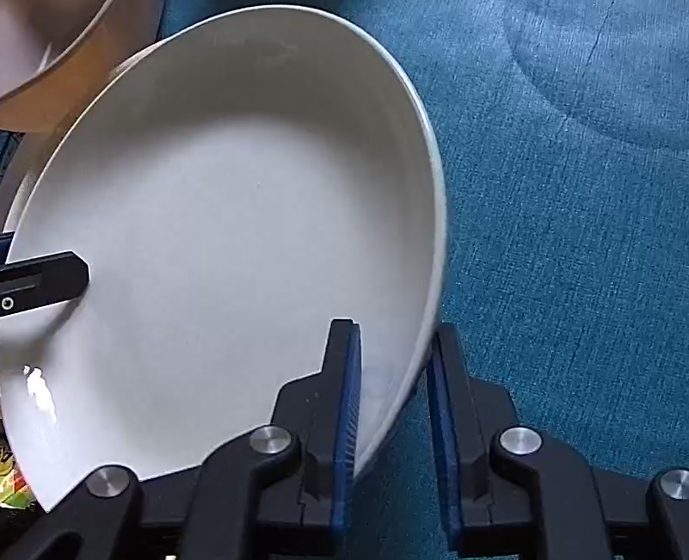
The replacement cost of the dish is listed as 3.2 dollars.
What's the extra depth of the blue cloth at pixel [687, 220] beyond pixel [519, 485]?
8.0 centimeters

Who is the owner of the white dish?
The photo does not indicate this.

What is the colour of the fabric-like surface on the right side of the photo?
Blue

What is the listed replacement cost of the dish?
The listed replacement cost of the dish is 3.2 dollars.

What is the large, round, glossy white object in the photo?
A plate or shallow dish

